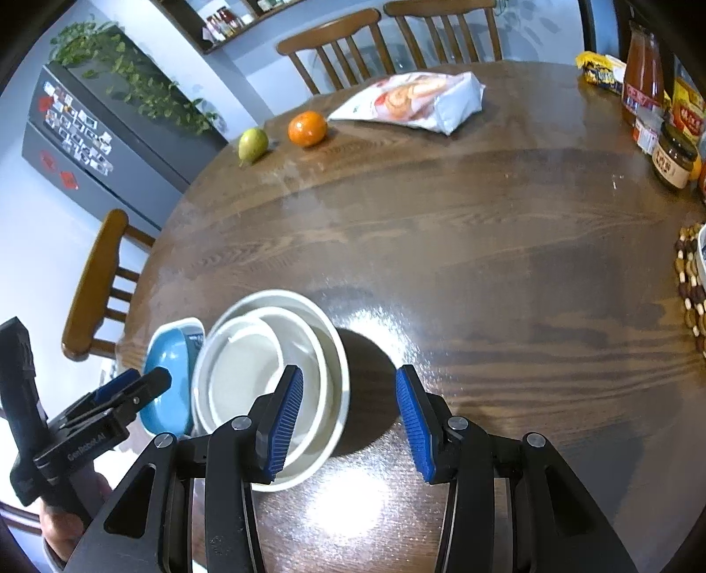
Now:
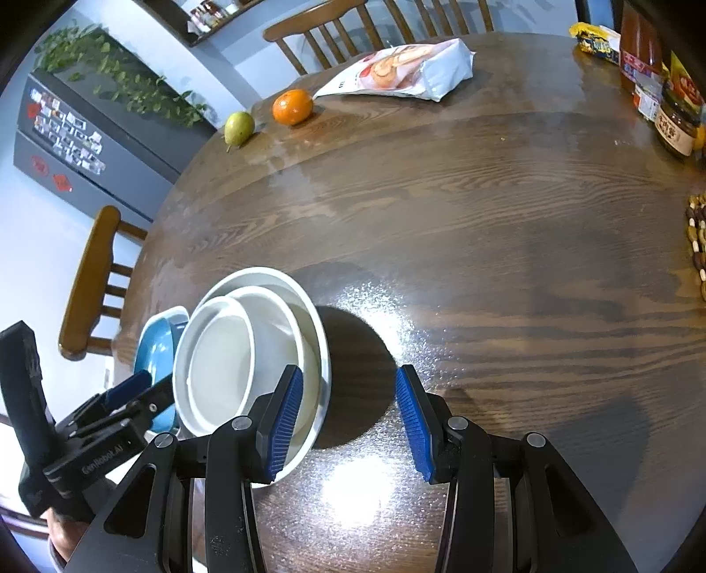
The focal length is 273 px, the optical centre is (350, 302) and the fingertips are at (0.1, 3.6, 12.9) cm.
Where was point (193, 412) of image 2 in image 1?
[216, 422]
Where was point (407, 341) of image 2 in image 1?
[413, 362]
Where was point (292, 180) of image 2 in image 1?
[306, 203]
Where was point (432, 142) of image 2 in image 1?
[441, 176]
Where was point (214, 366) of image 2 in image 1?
[237, 379]
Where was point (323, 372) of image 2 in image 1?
[343, 391]
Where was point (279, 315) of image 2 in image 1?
[300, 335]
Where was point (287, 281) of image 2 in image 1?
[308, 304]
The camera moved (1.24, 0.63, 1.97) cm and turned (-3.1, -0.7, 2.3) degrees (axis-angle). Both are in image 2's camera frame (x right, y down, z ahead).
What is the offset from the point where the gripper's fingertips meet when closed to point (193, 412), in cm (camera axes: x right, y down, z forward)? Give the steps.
In image 1: (216, 422)
Lens distortion: too large to triangulate
Estimated depth ≈ 14.1 cm
Right of the camera ≈ -9.9 cm
Down from the camera ≈ 6.9 cm
From the fingertips = (right, down, depth) - fingertips = (-9.9, 6.9, 14.1) - (0.1, 3.6, 12.9) = (-10.0, 3.3, 1.2) cm
Between the fingers? no
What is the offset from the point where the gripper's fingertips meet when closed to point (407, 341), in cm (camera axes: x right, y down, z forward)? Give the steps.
In image 1: (413, 362)
Lens distortion: too large to triangulate
Estimated depth ≈ 16.9 cm
Right of the camera = (x - centre x) × depth / focal length = (407 - 350) × 16.9 / 273 = 3.5 cm
Down from the camera = (y - centre y) × depth / focal length = (341 - 302) × 16.9 / 273 = 2.4 cm
From the fingertips = (right, down, depth) - fingertips = (3.5, 2.4, 16.9) - (0.1, 3.6, 12.9) = (3.4, -1.2, 4.0) cm
Between the fingers? no
